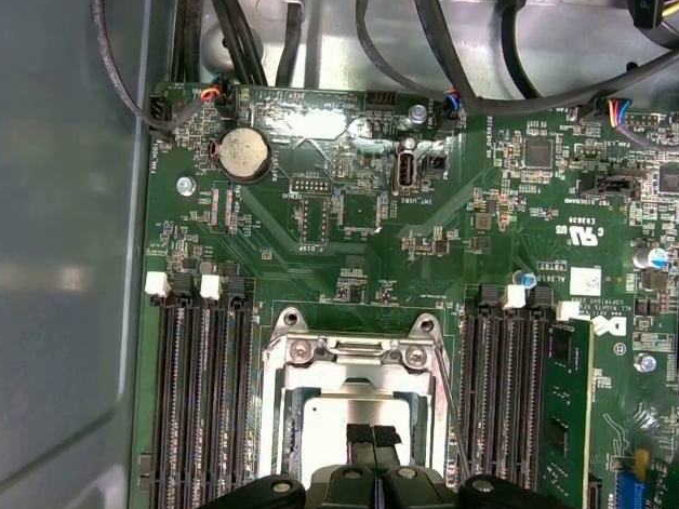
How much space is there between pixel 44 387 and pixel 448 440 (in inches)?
5.70

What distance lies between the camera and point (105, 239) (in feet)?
0.501

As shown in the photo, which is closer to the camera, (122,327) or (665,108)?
(122,327)

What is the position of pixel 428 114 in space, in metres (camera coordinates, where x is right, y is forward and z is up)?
(0.037, 0.180, 0.059)

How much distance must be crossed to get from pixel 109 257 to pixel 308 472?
111 mm

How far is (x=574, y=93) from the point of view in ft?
0.569

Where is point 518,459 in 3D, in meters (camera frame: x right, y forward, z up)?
(0.073, 0.172, -0.084)

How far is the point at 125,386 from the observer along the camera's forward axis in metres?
0.168

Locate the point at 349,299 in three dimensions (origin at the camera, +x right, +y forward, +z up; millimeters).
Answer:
(4, 177, -19)

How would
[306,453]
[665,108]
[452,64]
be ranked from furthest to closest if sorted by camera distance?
[665,108], [306,453], [452,64]

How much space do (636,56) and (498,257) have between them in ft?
0.384

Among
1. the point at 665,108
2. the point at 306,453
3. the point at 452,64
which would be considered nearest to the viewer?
the point at 452,64

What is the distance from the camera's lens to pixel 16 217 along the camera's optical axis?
0.359 ft

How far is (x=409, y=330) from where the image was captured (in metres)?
0.177

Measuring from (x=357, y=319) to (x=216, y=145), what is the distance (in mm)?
90

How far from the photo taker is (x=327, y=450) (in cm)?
16.4

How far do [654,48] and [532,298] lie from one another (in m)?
0.137

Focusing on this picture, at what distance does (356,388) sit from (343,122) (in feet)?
0.356

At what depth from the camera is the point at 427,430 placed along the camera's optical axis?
6.79 inches

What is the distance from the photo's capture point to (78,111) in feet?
0.436

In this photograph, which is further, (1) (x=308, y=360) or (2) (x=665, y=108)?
(2) (x=665, y=108)

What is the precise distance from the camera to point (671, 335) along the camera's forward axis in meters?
0.178
